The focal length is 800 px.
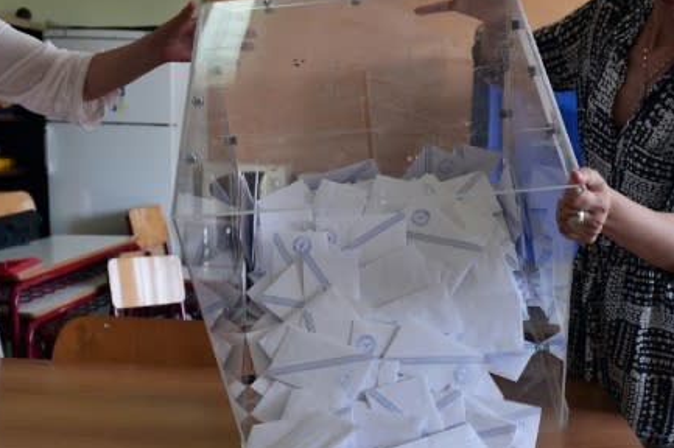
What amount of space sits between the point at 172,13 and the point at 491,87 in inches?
135

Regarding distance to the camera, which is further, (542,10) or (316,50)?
(542,10)

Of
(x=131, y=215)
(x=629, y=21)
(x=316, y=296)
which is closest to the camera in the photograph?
(x=316, y=296)

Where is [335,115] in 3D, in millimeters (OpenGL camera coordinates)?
(-2, 155, -1161)

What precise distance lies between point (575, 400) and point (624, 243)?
0.31 metres

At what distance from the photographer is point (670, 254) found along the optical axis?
0.86 metres

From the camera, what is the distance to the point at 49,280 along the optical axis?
2.99m

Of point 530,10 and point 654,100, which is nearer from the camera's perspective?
point 654,100

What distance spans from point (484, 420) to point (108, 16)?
388 centimetres

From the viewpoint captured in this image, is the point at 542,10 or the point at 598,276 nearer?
the point at 598,276

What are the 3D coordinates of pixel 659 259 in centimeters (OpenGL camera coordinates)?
(35, -4, -87)

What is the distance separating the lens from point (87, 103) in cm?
131

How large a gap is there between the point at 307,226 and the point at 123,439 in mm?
341

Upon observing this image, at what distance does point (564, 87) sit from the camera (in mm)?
1275

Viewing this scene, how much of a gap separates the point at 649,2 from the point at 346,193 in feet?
1.72

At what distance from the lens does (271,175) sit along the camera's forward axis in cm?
104

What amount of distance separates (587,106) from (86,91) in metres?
0.77

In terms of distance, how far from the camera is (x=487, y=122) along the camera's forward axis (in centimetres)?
109

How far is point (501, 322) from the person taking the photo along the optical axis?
0.89m

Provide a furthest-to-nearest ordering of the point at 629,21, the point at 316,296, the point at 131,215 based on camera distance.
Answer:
the point at 131,215 → the point at 629,21 → the point at 316,296

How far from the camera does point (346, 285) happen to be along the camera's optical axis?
0.92 metres

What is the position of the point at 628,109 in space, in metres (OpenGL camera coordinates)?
(0.38, 0.15, -1.05)

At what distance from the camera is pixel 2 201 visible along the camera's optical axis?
3.27 meters
